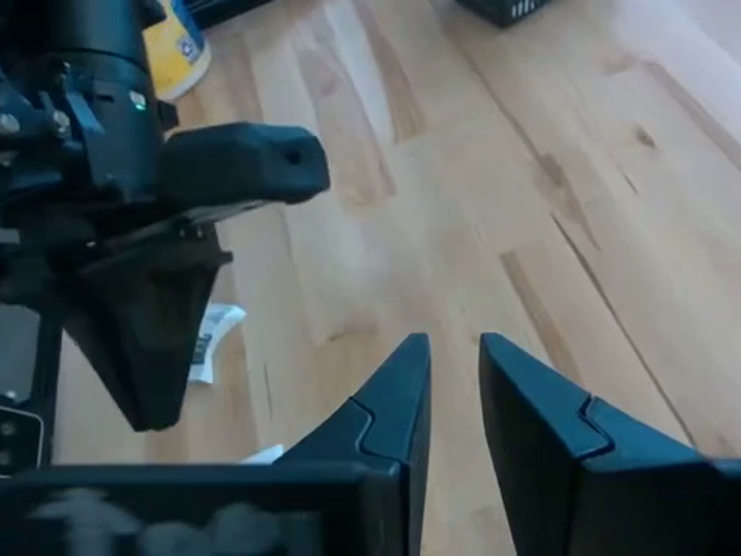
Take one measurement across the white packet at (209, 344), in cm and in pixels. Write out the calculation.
Physical size ≈ 5.5 cm
Opposite edges: (192, 381), (229, 305)
Size in pixels = √((229 - 192)² + (381 - 305)²) = 85 px
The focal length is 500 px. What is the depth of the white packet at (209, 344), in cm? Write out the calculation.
Depth = focal length · physical size / size in pixels = 500 · 5.5 / 85 = 32.4 cm
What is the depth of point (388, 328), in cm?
31.6
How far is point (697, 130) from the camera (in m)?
0.339
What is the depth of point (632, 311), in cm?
28.7
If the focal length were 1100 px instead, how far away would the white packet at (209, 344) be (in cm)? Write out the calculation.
Depth = focal length · physical size / size in pixels = 1100 · 5.5 / 85 = 71.2 cm
